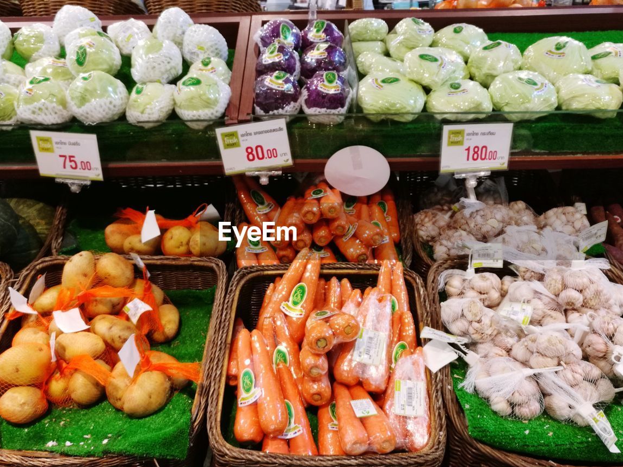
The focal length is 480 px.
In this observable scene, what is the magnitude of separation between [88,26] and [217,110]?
846 mm

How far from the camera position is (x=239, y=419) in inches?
47.8

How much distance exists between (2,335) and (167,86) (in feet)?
2.97

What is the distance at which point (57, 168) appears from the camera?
1414mm

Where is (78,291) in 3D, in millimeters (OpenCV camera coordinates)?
(-734, 183, 1501)

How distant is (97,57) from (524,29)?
5.63 feet

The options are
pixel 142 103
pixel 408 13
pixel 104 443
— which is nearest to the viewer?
pixel 104 443

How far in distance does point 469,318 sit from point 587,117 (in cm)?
65

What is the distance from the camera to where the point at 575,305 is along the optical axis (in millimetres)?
1452

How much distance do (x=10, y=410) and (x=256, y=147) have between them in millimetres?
944

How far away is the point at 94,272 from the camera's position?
1.55m

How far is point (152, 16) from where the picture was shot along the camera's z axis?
2076 millimetres

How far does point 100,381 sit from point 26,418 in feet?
0.66

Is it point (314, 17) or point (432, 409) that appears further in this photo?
point (314, 17)

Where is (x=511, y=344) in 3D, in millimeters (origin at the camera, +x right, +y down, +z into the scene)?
(575, 319, 1391)

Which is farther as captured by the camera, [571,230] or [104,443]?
[571,230]

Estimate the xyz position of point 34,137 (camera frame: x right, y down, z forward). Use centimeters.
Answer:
(-81, -28, 139)

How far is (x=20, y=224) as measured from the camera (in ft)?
5.79

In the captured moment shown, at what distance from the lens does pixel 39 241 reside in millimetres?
1836

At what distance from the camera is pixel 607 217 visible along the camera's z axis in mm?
1918

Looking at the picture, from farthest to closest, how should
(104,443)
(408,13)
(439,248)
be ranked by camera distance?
(408,13), (439,248), (104,443)

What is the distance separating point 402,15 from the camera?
6.71 feet

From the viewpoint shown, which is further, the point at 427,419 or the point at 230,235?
the point at 230,235
